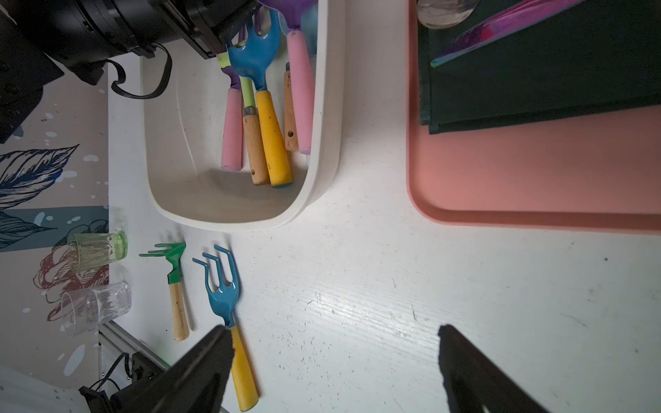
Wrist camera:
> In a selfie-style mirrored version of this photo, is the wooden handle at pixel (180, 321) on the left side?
No
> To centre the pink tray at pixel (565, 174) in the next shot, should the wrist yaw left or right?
Right
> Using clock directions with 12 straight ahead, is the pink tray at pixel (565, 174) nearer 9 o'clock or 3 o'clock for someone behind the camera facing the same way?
3 o'clock
